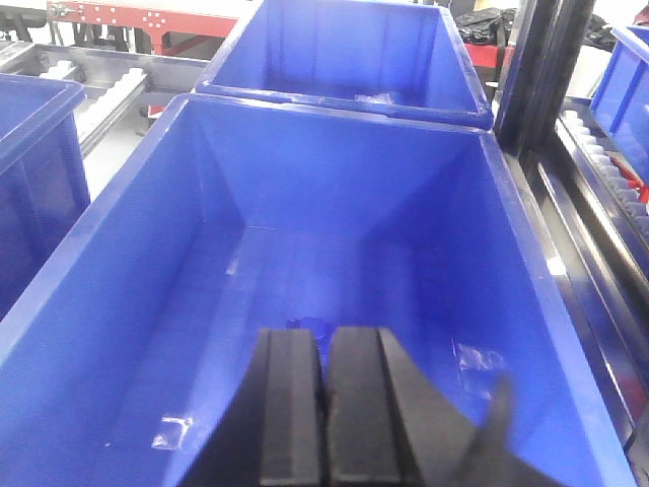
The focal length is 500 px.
- Can you tell how far point x=597, y=123 is from the camera in cm? A rough figure will do.
- Point x=597, y=123 sits 100 cm from the camera.
- Can you tell how far point x=620, y=46 is from the camera in cm? A rough figure will do.
- Point x=620, y=46 sits 92 cm from the camera.
- Can you tell how far point x=93, y=271 is from the camera in cm? A rough figure will do.
- Point x=93, y=271 sits 37 cm from the camera.
- Can you tell how far point x=589, y=155 is from the camera in cm? A rough figure will do.
- Point x=589, y=155 sits 89 cm from the camera.
- Can you tell how far point x=317, y=175 is from the camera in cm? A rough figure will do.
- Point x=317, y=175 sits 60 cm from the camera.
- Can you tell how far point x=2, y=278 is from the camera in cm? A rough figure will do.
- Point x=2, y=278 sits 47 cm from the camera.
- Depth of point x=269, y=408 from the viewer in cm? A rough figure will do.
- The camera is separated from point x=269, y=408 by 8 cm.
- What distance is there between point x=620, y=46 and point x=93, y=271 in cm? A rough figure will do.
- A straight line from point x=620, y=46 to point x=93, y=271 would be 97 cm long.
